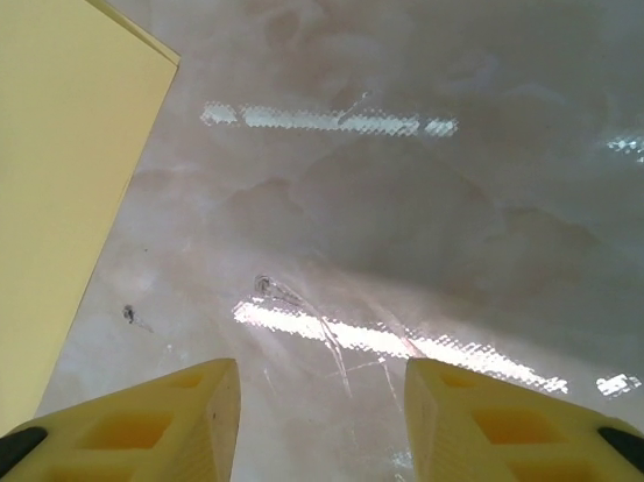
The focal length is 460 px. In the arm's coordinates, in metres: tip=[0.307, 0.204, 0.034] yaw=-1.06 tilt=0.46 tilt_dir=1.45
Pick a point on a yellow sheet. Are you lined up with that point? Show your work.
Yellow sheet: pixel (57, 80)
Going straight down, the gripper lands at: (361, 326)
Gap right in the image ~ -0.095 m
Gap up in the image ~ 0.065 m
Image right, in the arm's axes = (cos(yaw), sin(yaw)) = (cos(-1.06), sin(-1.06)) = (0.489, -0.872)
Image up, in the arm's axes = (-sin(yaw), cos(yaw)) = (0.872, 0.489)
Move = gap right * image right + gap up * image up = -0.095 * (0.489, -0.872) + 0.065 * (0.872, 0.489) = (0.010, 0.115) m
New position = tip + move = (0.307, 0.204) + (0.010, 0.115) = (0.317, 0.319) m
Length of the move = sqrt(0.010**2 + 0.115**2) = 0.115 m
Lined up (within 0.02 m)? 0.115 >= 0.02, so no
